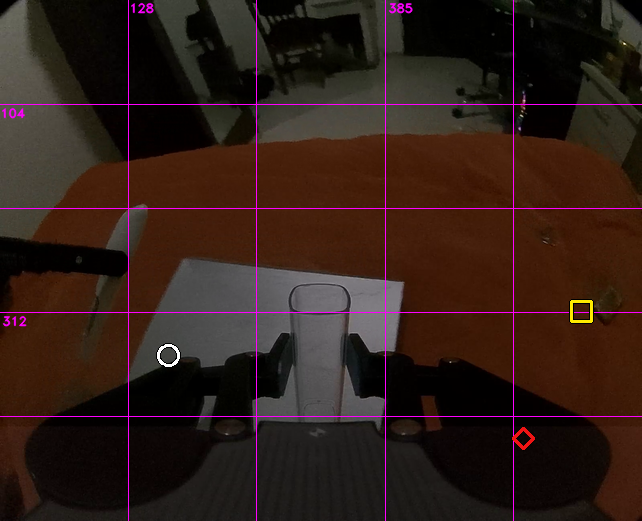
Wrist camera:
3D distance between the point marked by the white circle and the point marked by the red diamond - 448 millimetres
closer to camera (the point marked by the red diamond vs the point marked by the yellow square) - the point marked by the red diamond
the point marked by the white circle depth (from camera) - 390 millimetres
